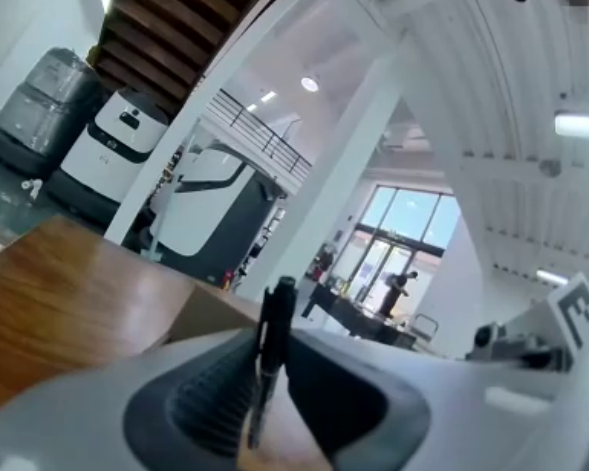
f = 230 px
**Question:** Need depth of the point at [237, 142] from the camera. Report lengths in centimetres. No need to be exact. Say it as you would aloud.
**Answer:** Six hundred twenty-eight centimetres

**Question:** Given 20 centimetres, is the dark pen nearer the camera than that? If it isn't there, say NOT_FOUND.
**Answer:** Yes

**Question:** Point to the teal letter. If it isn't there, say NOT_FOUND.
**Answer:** NOT_FOUND

